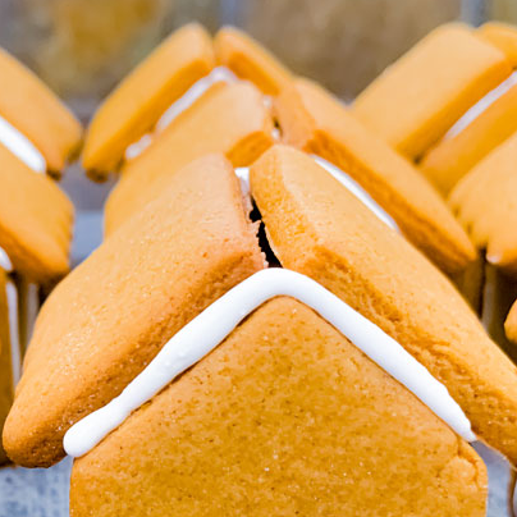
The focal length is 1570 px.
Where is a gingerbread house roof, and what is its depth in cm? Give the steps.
Location: (227, 255)
Opposite edges: (51, 302), (465, 302)
Apparent size = 465 - 51 = 414 px
Real size ≈ 5.2 cm
Depth = focal length · real size / apparent size = 1570 · 5.2 / 414 = 19.7 cm
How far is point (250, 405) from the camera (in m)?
0.188
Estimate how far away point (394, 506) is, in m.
0.194
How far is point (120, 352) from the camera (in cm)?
19.1
